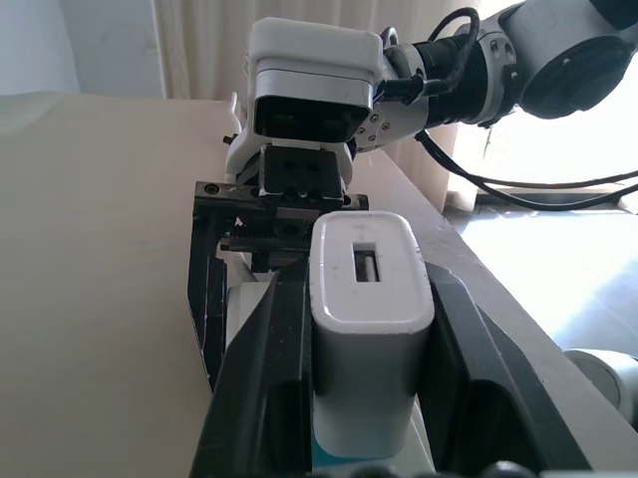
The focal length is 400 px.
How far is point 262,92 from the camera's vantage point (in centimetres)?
13.2

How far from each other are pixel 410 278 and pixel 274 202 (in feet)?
0.302

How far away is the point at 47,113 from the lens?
1.595ft

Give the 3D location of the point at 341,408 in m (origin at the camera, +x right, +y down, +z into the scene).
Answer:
(0.005, 0.034, 0.079)

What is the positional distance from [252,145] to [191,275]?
6.7cm

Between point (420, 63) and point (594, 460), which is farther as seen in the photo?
point (420, 63)

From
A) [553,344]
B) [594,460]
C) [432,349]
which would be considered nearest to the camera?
[432,349]

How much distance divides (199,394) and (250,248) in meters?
0.064

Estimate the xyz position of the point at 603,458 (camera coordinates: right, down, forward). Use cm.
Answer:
(10.8, 8.3, 14.8)

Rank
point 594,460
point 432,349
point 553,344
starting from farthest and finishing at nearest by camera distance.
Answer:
point 553,344 → point 594,460 → point 432,349

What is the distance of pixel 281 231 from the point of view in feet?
0.583

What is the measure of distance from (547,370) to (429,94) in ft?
0.462

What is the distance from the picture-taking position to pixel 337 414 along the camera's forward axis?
3.17 inches

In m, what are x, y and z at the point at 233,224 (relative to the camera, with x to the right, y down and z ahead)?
(-0.038, -0.007, 0.176)

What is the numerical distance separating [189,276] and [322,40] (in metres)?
0.098

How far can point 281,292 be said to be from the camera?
3.02 inches

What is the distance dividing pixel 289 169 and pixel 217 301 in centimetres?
6.2

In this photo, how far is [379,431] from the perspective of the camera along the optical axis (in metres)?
0.084

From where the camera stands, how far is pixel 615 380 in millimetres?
303

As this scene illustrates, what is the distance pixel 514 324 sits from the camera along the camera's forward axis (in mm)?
213

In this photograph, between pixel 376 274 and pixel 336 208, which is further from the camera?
pixel 336 208

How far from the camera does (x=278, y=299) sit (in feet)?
0.244

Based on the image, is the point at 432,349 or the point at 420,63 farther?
the point at 420,63
